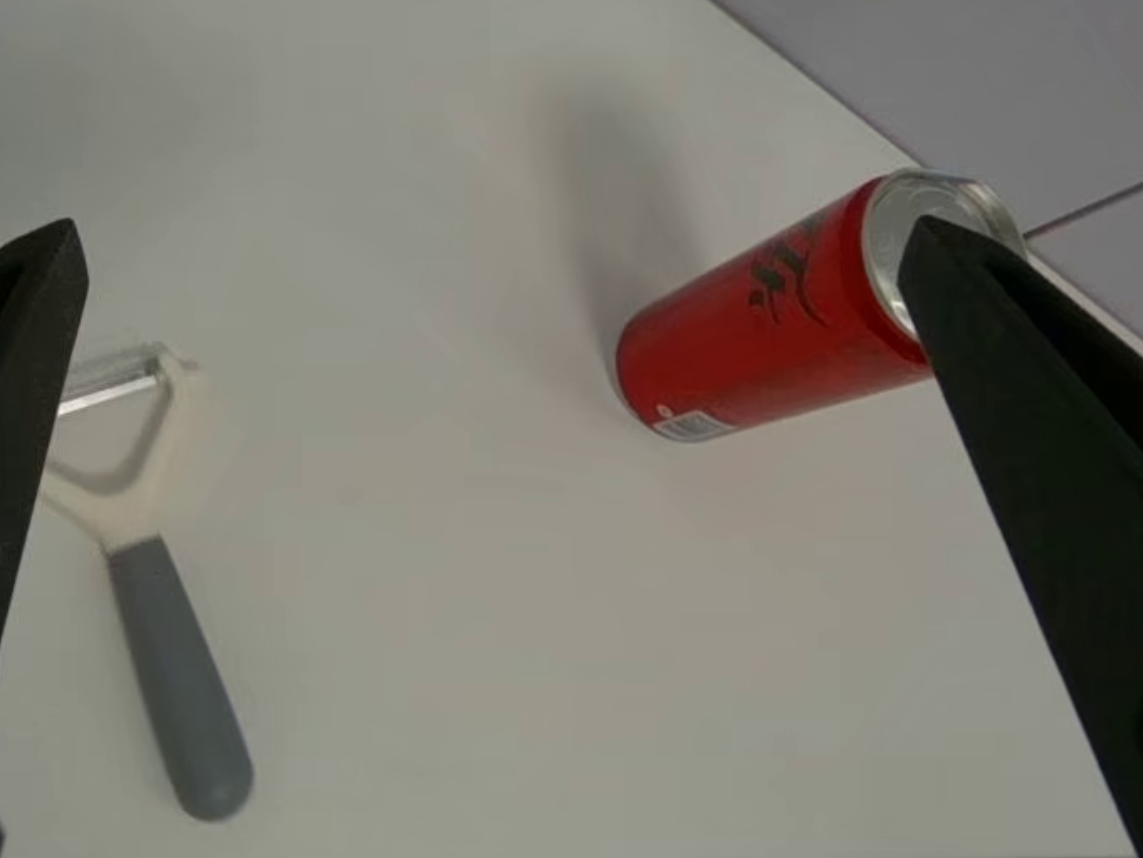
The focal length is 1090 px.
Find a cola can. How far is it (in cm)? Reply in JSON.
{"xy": [798, 313], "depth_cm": 31.1}
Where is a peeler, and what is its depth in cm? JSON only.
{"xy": [141, 556], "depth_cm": 33.7}
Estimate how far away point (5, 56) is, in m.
0.390
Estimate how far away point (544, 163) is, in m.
0.442
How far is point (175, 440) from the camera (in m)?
0.366
